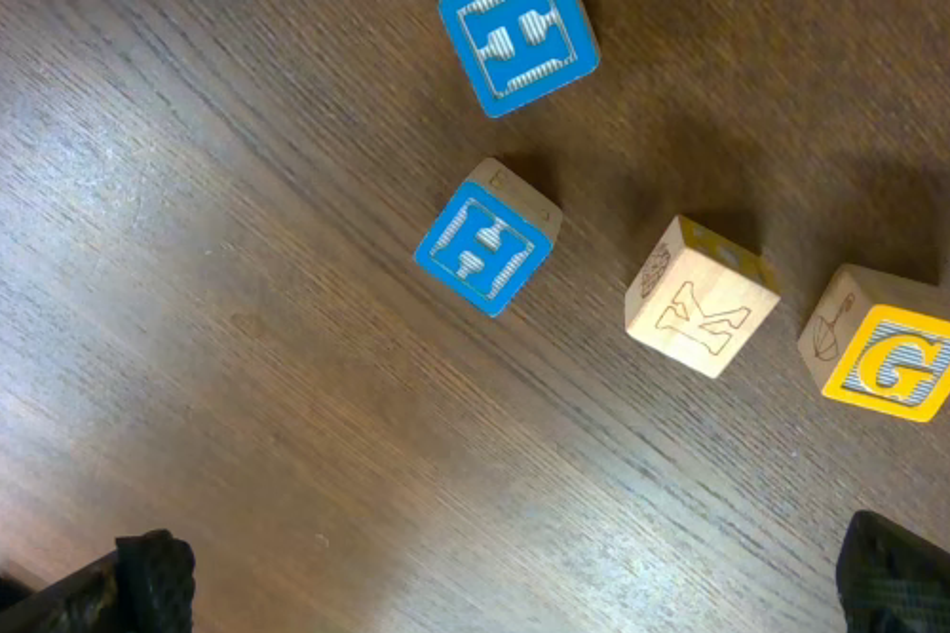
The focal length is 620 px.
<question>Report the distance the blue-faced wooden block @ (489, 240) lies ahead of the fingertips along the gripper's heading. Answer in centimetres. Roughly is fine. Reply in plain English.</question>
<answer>Moving straight along its axis, the tool tip reaches the level of the blue-faced wooden block @ (489, 240) after 9 centimetres.</answer>
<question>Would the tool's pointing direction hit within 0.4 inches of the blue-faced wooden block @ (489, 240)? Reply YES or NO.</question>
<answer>NO</answer>
